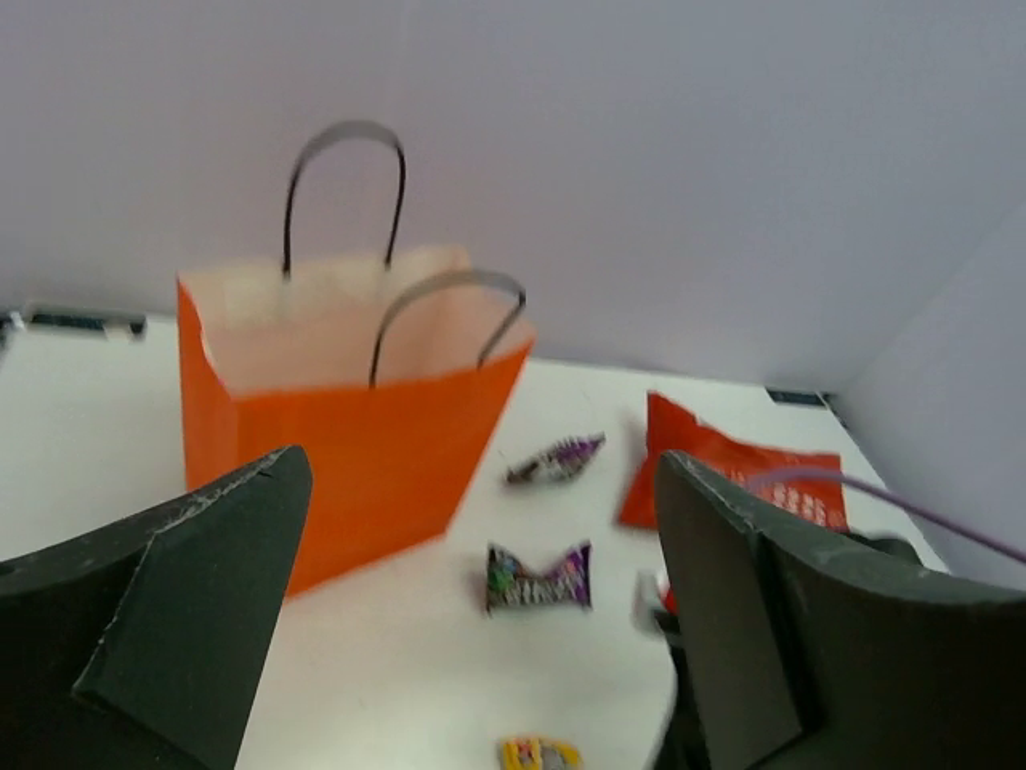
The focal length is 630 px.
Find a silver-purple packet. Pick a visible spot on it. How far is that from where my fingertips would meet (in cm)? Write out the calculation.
Where the fingertips would meet: at (478, 462), depth ≈ 14.9 cm
Silver-purple packet: at (557, 459), depth ≈ 68.7 cm
Forward = object depth − fingertip depth = 68.7 − 14.9 = 53.8 cm
Right of the fingertips ≈ 6.7 cm
Down from the fingertips ≈ 5.8 cm
Straight-line distance = √(forward² + right² + down²) = √(53.8² + 6.7² + 5.8²) = 54.5 cm
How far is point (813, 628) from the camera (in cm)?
7.3
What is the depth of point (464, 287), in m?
0.484
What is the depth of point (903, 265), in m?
0.864
